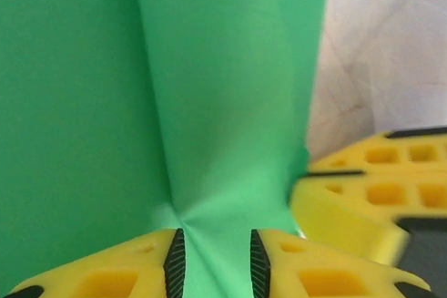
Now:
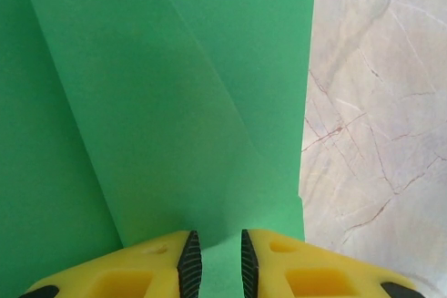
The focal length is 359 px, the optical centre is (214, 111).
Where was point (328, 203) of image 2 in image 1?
hidden
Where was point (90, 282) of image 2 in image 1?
on the gripper
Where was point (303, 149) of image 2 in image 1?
[327, 121]
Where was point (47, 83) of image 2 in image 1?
[139, 42]
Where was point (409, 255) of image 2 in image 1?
hidden
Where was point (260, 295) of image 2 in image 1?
on the gripper
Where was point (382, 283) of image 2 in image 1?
on the gripper
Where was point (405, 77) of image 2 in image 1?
[420, 66]
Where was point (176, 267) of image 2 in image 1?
on the gripper
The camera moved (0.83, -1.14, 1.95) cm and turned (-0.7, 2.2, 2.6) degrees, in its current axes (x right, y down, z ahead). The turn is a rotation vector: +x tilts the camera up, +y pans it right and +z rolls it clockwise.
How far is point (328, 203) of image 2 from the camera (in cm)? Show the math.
In image 1: hidden, so can't triangulate
Depth ≈ 12.4 cm
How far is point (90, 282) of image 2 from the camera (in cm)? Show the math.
In image 1: it moves with the camera, so can't triangulate
Depth ≈ 6.3 cm
